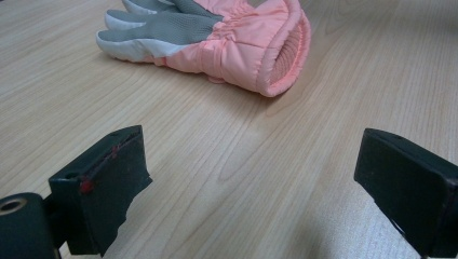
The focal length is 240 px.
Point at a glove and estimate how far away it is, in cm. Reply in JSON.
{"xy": [236, 41], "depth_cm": 16.5}
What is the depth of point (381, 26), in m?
0.234
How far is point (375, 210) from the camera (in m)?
0.118
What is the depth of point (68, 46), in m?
0.254
